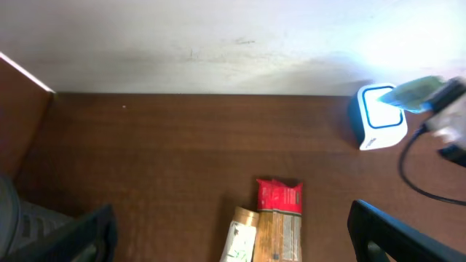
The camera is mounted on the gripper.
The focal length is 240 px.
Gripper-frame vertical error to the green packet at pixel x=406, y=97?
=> Down: 48 mm.
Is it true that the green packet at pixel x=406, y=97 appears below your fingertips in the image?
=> No.
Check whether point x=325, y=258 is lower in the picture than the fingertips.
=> Yes.
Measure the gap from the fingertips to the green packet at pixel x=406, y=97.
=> 418 mm.
